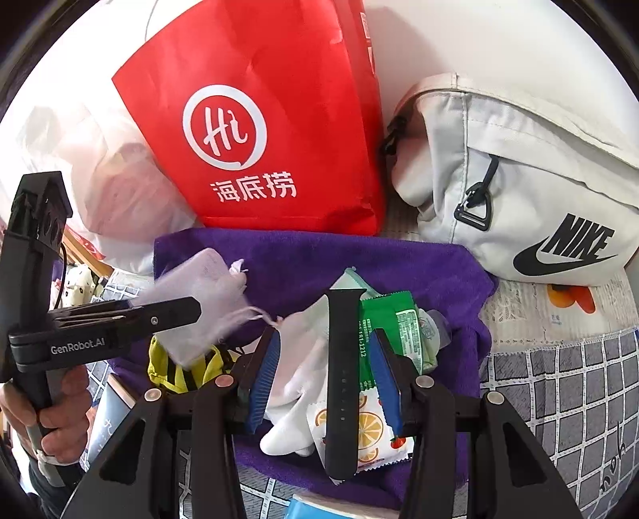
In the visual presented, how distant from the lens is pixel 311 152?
0.174 m

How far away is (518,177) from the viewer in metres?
0.132

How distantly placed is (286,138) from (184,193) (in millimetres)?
162

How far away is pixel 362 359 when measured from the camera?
155mm

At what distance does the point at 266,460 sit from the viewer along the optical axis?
0.418 ft

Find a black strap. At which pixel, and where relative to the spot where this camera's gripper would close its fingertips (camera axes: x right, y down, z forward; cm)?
(341, 359), offset (1.0, 2.1, 2.6)

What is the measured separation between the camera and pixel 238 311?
200 mm

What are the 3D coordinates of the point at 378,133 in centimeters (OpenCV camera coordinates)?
(4.9, -12.8, 19.8)

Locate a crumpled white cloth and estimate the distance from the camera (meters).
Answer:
(296,383), 0.146 meters

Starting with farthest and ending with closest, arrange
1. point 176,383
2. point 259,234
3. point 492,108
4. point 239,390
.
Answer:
point 259,234, point 176,383, point 492,108, point 239,390

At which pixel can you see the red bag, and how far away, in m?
[256,139], 0.171 m

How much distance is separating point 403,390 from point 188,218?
0.333m

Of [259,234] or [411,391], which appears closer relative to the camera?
[411,391]

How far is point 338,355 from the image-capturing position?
0.516ft

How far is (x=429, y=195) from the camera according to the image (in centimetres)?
19.9

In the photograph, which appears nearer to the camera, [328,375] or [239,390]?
[239,390]

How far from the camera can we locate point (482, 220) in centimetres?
16.7

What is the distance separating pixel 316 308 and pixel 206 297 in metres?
0.091

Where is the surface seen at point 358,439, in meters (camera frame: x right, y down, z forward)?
(0.021, 0.104, 0.126)

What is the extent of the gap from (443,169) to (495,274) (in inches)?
4.34

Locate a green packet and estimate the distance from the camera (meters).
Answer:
(399, 319), 0.164 meters
